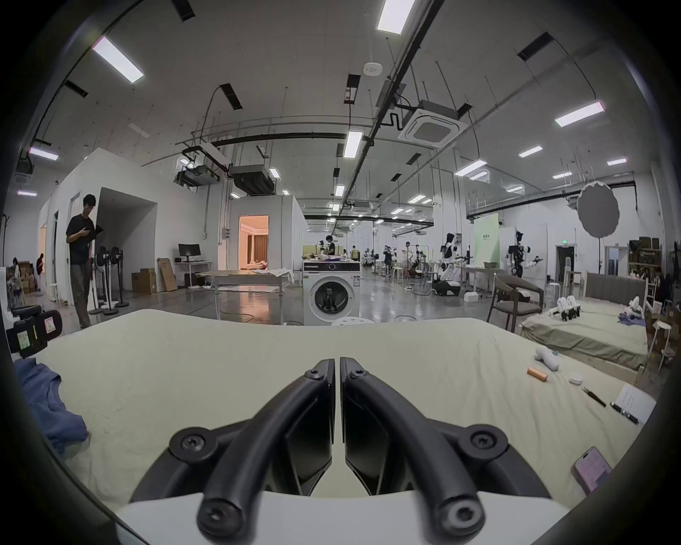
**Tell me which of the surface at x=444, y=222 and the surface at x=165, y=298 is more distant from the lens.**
the surface at x=444, y=222

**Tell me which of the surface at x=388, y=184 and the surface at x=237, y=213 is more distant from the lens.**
the surface at x=388, y=184

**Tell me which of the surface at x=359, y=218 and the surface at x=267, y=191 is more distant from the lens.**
the surface at x=359, y=218

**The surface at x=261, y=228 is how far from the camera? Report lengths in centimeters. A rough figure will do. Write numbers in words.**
six hundred ninety centimetres

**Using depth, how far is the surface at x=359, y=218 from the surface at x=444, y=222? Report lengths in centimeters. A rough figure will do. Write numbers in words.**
three hundred thirty centimetres

